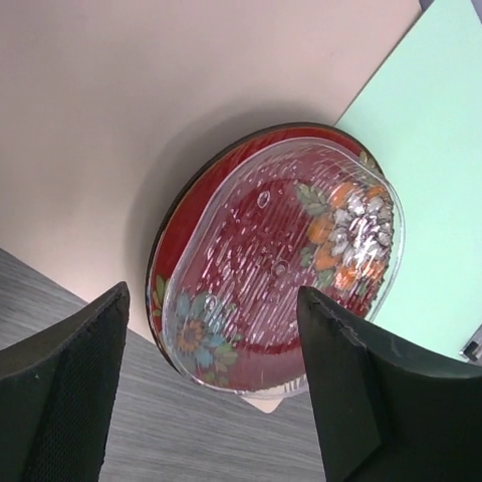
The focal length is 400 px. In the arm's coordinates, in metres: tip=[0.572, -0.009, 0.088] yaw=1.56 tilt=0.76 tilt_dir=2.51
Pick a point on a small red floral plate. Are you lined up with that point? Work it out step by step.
Small red floral plate: at (223, 356)
Going straight down, the gripper lands at: (173, 259)
Error right in the picture ≈ 0.033 m
Error up in the picture ≈ -0.068 m
Picture right, in the arm's axes = (cos(yaw), sin(yaw)) = (cos(1.56), sin(1.56)) = (0.011, 1.000)
Picture up, in the arm's axes = (-sin(yaw), cos(yaw)) = (-1.000, 0.011)
Move = error right × picture right + error up × picture up = 0.033 × (0.011, 1.000) + (-0.068) × (-1.000, 0.011) = (0.068, 0.032) m
Goal = tip + move = (0.572, -0.009) + (0.068, 0.032) = (0.640, 0.023) m
Distance to move = √(0.068² + 0.032²) = 0.075 m
Lined up (within 0.02 m)? 0.075 ≥ 0.02, so no
